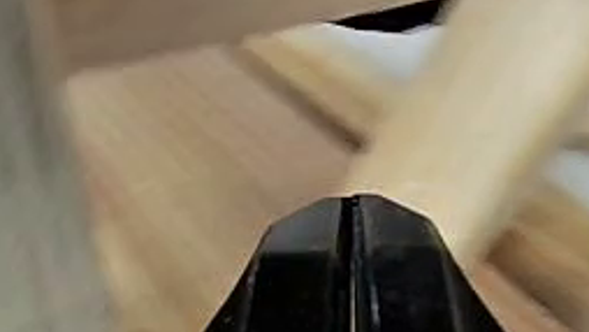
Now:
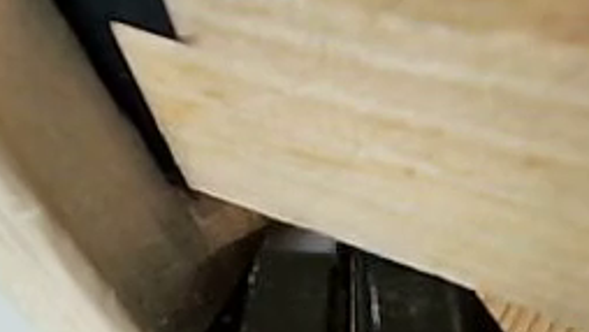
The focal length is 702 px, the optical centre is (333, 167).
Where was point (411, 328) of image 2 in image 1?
on the gripper
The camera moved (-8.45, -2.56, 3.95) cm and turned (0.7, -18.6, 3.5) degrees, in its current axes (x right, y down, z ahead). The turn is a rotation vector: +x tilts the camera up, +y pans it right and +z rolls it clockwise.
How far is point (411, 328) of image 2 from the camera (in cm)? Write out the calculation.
In image 1: it moves with the camera, so can't triangulate
Depth by eye ≈ 6.7 cm
